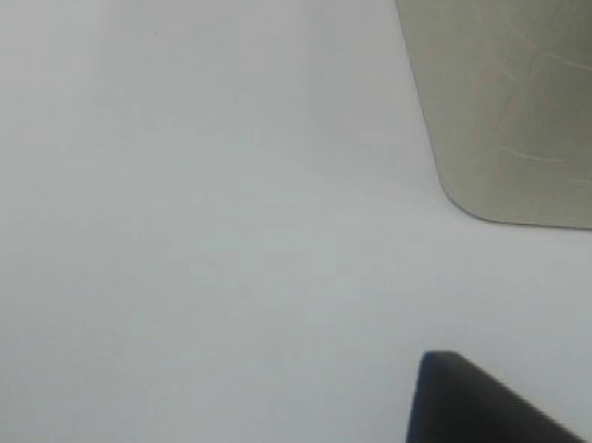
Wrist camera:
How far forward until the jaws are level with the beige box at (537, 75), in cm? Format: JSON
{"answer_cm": 27.5}
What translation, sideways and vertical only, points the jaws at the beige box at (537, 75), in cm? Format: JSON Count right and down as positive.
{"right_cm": 17.9, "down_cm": -0.1}
